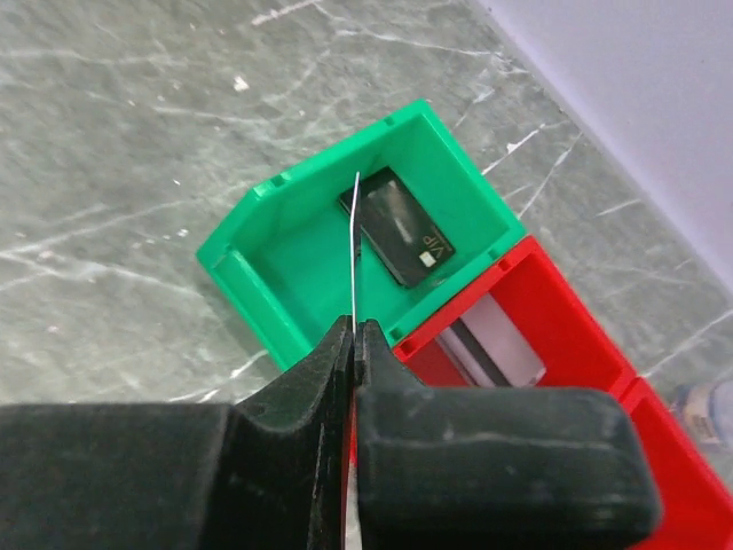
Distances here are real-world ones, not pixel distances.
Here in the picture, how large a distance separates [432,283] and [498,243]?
72mm

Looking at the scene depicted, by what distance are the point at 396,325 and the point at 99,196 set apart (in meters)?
0.22

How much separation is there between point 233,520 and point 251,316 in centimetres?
25.6

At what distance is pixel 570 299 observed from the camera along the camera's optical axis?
0.30 m

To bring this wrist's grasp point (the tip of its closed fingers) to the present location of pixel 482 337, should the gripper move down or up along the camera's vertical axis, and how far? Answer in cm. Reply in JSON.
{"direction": "down", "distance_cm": 3.4}

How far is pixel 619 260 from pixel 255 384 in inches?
13.88

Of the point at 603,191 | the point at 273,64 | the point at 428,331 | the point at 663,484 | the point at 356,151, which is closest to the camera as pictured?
the point at 428,331

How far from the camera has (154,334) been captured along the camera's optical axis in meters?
0.29

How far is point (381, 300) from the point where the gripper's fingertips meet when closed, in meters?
0.19

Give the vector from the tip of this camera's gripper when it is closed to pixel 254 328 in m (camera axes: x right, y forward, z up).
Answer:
(-0.072, 0.131, -0.018)

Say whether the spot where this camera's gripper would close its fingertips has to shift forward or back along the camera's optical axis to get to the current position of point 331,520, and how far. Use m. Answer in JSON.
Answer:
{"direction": "back", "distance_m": 0.078}

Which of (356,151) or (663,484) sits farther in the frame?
(663,484)

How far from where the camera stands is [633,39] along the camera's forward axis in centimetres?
40.7

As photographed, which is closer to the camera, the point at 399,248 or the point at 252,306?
the point at 252,306

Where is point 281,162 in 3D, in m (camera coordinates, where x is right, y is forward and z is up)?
(-0.074, 0.354, 0.086)

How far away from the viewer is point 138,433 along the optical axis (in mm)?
32

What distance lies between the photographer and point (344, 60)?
0.40m

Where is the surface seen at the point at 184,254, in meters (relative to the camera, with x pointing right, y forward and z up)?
(-0.132, 0.311, 0.012)

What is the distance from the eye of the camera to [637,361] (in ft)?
1.32

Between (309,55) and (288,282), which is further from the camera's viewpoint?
(309,55)

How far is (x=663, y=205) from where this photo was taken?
473mm

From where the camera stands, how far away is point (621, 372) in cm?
29.6

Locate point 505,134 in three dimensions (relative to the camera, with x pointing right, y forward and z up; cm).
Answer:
(12.6, 43.5, 13.3)

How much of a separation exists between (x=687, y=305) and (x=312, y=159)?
40.1cm

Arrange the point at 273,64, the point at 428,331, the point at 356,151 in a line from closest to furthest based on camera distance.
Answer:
the point at 428,331 → the point at 356,151 → the point at 273,64

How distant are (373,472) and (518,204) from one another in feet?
1.35

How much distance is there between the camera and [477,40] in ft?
1.51
